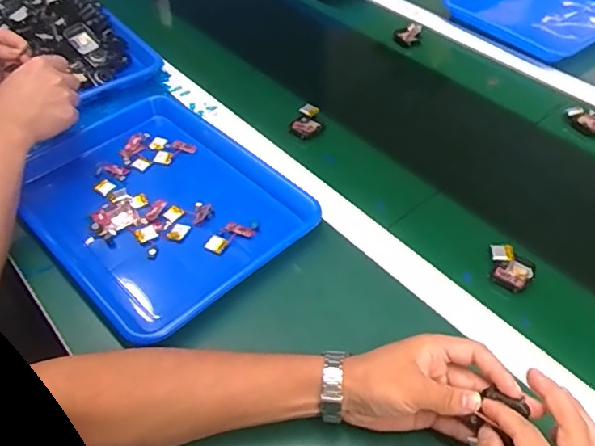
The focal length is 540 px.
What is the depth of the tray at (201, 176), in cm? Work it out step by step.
Edge pixels: (89, 302), (272, 168)
Actual size: about 26.6 cm
Apparent size = sqrt((272 - 89)^2 + (302 - 168)^2) = 227 px
Distance from the camera = focal length * actual size / apparent size = 540 * 26.6 / 227 = 63.3 cm
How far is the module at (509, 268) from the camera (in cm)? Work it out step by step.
Edge pixels: (510, 244), (510, 291)
Actual size: about 4.9 cm
Apparent size = 291 - 244 = 47 px
Distance from the camera = focal length * actual size / apparent size = 540 * 4.9 / 47 = 56.3 cm
